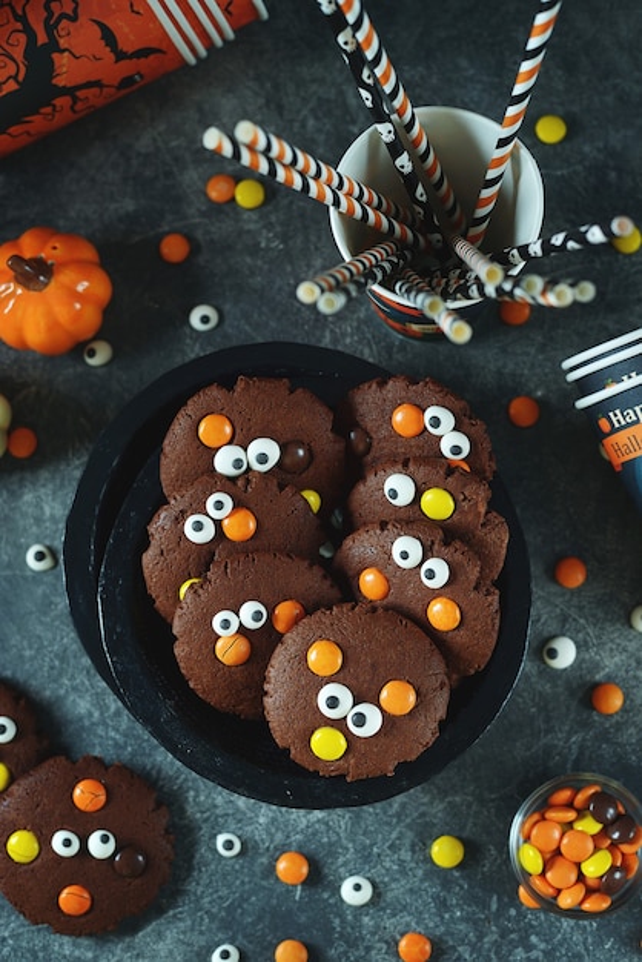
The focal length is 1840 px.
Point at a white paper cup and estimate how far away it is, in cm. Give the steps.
Pixel: (466, 183)
Edge pixels: (370, 288), (518, 140)
Size in the image = √((518 − 370)² + (288 − 140)²) = 209 px
Real size ≈ 8.2 cm
Distance = focal length × real size ÷ size in the image = 1840 × 8.2 ÷ 209 = 72.2 cm
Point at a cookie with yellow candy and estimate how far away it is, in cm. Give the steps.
Pixel: (355, 692)
Edge pixels: (264, 706), (446, 678)
Size in the image = √((446 − 264)² + (706 − 678)²) = 184 px
Real size ≈ 6.9 cm
Distance = focal length × real size ÷ size in the image = 1840 × 6.9 ÷ 184 = 69.0 cm
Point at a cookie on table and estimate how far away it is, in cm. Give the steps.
Pixel: (225, 530)
Edge pixels: (142, 560), (307, 501)
Size in the image = √((307 − 142)² + (560 − 501)²) = 175 px
Real size ≈ 6.7 cm
Distance = focal length × real size ÷ size in the image = 1840 × 6.7 ÷ 175 = 70.4 cm
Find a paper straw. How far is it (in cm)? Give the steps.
Pixel: (312, 188)
Edge pixels: (203, 136), (429, 246)
Size in the image = √((429 − 203)² + (246 − 136)²) = 251 px
Real size ≈ 8.7 cm
Distance = focal length × real size ÷ size in the image = 1840 × 8.7 ÷ 251 = 63.8 cm
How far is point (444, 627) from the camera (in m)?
0.69
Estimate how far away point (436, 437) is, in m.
0.71
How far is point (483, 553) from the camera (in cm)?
70.3
